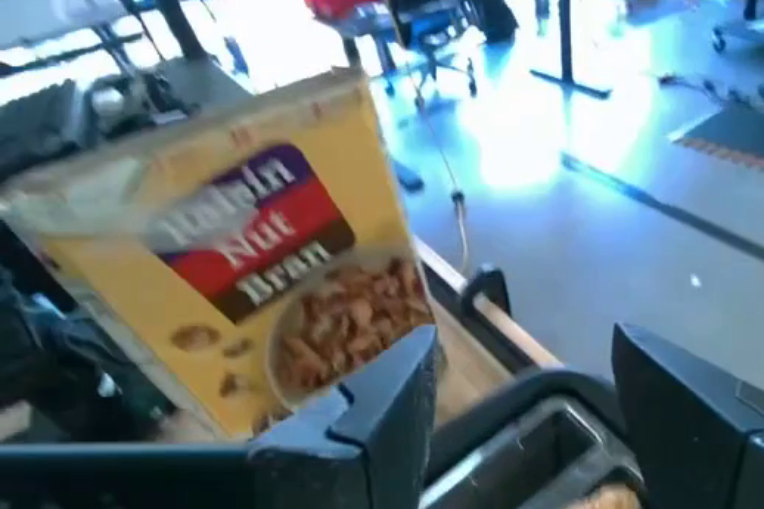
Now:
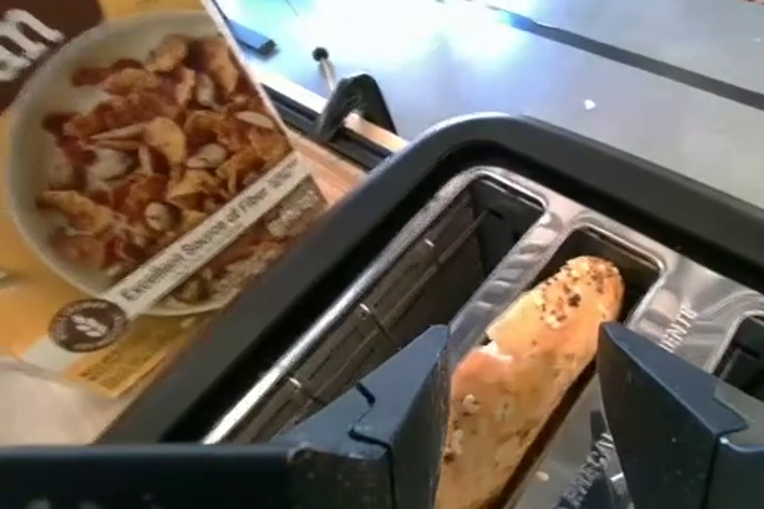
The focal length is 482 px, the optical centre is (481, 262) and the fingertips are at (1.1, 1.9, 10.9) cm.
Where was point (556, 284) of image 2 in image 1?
[592, 507]
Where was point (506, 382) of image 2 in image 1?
out of view
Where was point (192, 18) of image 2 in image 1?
[400, 247]
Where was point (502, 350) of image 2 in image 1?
out of view
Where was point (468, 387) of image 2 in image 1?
out of view
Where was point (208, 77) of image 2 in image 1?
[397, 280]
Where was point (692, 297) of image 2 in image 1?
out of view
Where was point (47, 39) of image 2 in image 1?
[323, 258]
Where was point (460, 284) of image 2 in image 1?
[536, 474]
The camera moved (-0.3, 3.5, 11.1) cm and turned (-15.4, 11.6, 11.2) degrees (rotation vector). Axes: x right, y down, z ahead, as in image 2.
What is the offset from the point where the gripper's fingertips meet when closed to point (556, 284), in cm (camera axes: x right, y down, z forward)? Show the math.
Same point in image 1: (592, 507)
Lens distortion: too large to triangulate
Depth by eye ≈ 13.2 cm
Right of the camera = (x - centre x) · depth / focal length = (556 - 481) · 13.2 / 482 = 2.1 cm
Down from the camera = (y - centre y) · depth / focal length = (284 - 262) · 13.2 / 482 = 0.6 cm
Offset = (right, down, depth) - fingertips = (2.1, 0.6, 13.2) - (1.1, 1.9, 10.9) = (1.0, -1.3, 2.3) cm
Would closing now pinch that exact spot? no
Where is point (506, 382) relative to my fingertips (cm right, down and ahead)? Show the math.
Same point in image 1: out of view, so can't triangulate
Depth by eye ≈ 11.6 cm
Right of the camera = (x - centre x) · depth / focal length = (506 - 481) · 11.6 / 482 = 0.6 cm
Down from the camera = (y - centre y) · depth / focal length = (382 - 262) · 11.6 / 482 = 2.9 cm
Offset = (right, down, depth) - fingertips = (0.6, 2.9, 11.6) - (1.1, 1.9, 10.9) = (-0.5, 1.0, 0.7) cm
Would closing now pinch that exact spot? maybe
